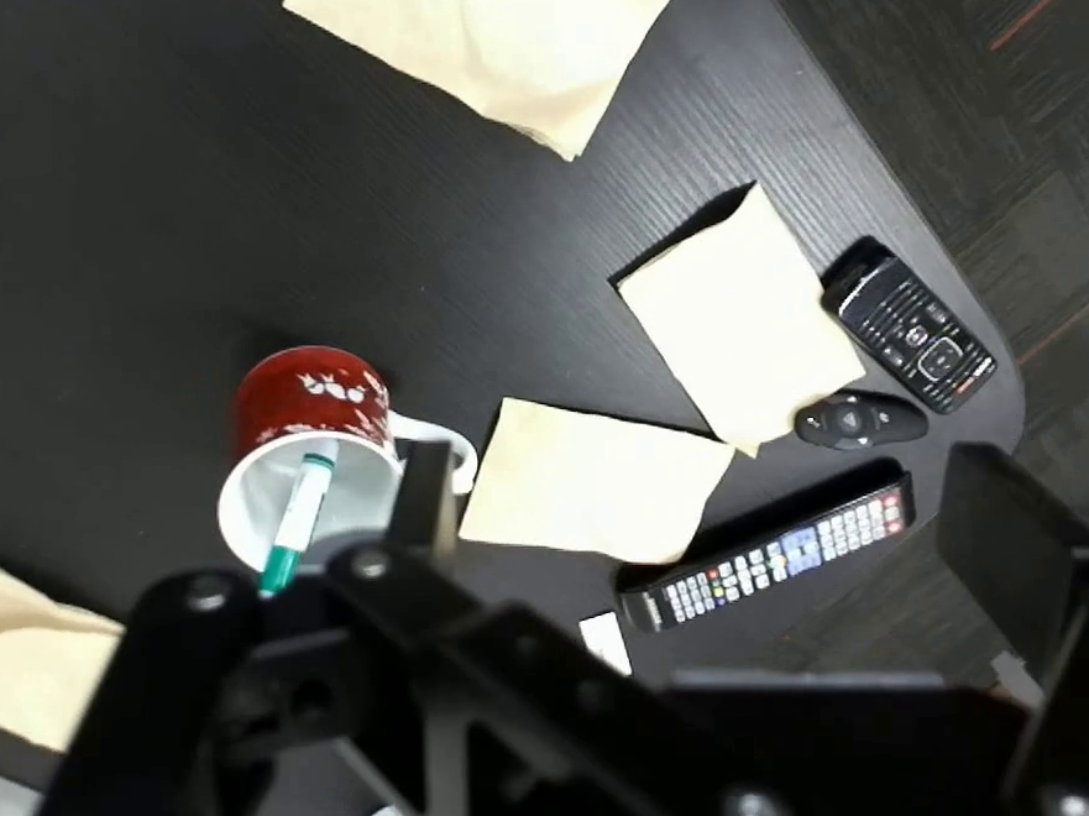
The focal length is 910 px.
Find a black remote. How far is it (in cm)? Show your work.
Location: (881, 301)
Endpoints: (875, 358), (935, 297)
Span in the image = sqrt((935 - 875)**2 + (358 - 297)**2) = 86 px
Real span ~ 5.3 cm
Distance = focal length * real span / span in the image = 910 * 5.3 / 86 = 56.1 cm
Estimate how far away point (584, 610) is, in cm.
66.6
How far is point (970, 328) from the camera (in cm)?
62.0
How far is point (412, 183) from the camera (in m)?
0.486
